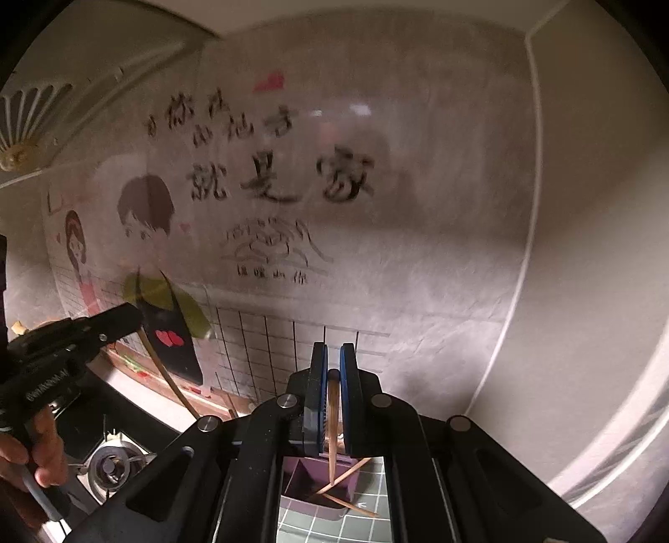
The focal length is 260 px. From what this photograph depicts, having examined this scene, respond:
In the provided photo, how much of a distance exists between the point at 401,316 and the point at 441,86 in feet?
0.83

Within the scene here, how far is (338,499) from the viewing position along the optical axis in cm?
29.4

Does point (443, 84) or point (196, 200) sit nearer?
point (443, 84)

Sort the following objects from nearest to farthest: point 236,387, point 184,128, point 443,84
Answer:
point 443,84 → point 184,128 → point 236,387

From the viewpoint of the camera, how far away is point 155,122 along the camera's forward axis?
25.0 cm

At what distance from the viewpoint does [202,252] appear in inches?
12.36

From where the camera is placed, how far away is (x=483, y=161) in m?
0.20

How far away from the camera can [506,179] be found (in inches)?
7.81

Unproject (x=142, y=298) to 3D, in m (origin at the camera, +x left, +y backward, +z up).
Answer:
(0.366, -0.393, -0.027)

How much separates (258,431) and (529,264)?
288 millimetres

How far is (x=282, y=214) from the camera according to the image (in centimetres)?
26.9

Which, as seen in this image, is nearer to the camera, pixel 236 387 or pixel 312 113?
pixel 312 113

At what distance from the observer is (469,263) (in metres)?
0.24

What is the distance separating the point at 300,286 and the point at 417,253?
0.448ft

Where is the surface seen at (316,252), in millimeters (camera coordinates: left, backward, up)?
(19, -277, 34)

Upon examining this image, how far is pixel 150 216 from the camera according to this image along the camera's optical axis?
12.32 inches

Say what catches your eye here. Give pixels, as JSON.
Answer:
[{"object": "green checked mat", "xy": [360, 521]}, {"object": "gas burner", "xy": [111, 464]}]

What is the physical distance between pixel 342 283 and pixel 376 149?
148 millimetres
